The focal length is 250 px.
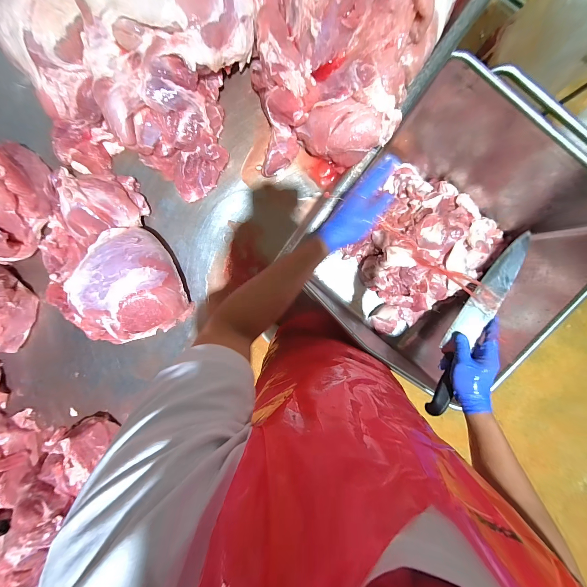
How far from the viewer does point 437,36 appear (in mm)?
419

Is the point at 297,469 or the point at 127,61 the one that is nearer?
the point at 297,469

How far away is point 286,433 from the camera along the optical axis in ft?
0.667

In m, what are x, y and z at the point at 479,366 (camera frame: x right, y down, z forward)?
(0.324, 0.127, 0.439)

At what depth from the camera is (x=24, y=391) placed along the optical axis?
627 mm

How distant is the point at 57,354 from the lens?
2.036 feet

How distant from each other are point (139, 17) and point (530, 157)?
1082 mm

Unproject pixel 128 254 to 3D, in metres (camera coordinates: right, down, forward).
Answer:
(-0.302, -0.072, 0.459)

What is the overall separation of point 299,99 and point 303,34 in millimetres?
102

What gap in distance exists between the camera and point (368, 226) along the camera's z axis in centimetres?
40.4

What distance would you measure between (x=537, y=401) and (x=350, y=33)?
1.728 meters

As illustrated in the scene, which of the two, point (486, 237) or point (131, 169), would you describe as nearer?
point (131, 169)

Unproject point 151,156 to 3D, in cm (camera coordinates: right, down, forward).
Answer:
(-28.5, -27.5, 50.4)

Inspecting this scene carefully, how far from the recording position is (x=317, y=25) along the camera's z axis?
0.393 m

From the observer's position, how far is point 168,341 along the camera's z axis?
0.586m

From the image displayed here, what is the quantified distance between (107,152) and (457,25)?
0.700 metres

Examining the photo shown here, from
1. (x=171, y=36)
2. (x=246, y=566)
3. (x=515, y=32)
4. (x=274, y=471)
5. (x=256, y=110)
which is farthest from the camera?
(x=515, y=32)

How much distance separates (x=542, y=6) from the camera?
789 mm

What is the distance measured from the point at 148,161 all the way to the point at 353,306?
89.5 cm

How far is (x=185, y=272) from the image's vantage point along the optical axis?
0.558m

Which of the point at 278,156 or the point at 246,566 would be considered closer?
the point at 246,566

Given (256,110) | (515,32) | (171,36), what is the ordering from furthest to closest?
(515,32)
(256,110)
(171,36)

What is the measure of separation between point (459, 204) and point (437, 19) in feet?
2.295
